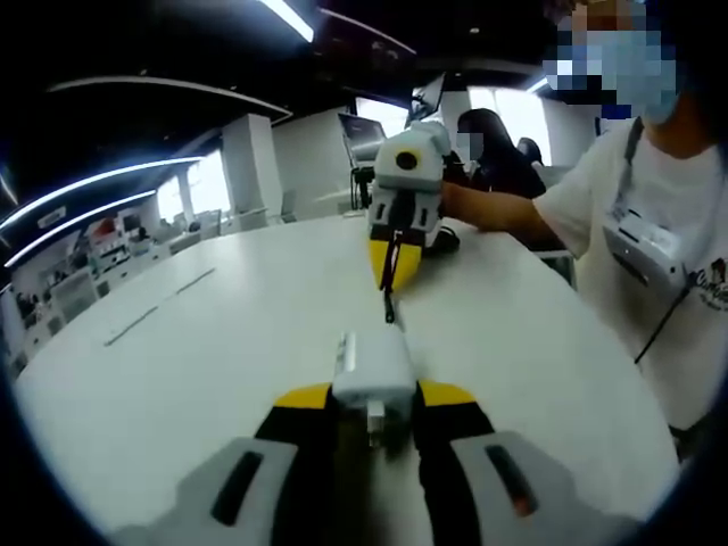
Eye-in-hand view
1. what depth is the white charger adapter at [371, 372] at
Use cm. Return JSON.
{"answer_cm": 9.7}
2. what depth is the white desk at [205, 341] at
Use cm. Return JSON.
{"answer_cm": 19.0}
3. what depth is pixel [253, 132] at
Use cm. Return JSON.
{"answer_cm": 342.4}
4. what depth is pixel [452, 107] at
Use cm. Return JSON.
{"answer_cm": 367.4}
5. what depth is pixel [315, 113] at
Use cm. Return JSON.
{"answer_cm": 422.6}
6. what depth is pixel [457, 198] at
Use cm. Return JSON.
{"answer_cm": 35.5}
